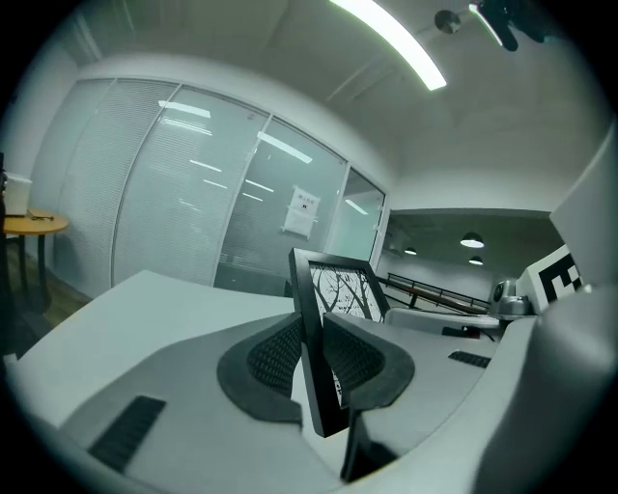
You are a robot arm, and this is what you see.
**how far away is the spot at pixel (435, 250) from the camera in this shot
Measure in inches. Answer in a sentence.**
The estimated depth of the spot at pixel (435, 250) from the camera is 129.6 in.

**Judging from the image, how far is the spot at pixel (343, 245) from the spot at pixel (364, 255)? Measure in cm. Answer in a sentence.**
Measured in 3D, the distance from the spot at pixel (343, 245) to the spot at pixel (364, 255) is 48.2 cm.

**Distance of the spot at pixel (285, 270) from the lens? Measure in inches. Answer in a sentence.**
The spot at pixel (285, 270) appears at a camera distance of 62.1 in.

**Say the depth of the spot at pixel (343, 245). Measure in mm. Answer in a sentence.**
Looking through the camera, the spot at pixel (343, 245) is about 2087 mm away.

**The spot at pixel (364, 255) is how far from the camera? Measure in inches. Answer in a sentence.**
In this image, the depth of the spot at pixel (364, 255) is roughly 90.3 in.

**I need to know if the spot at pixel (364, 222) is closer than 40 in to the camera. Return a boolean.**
False

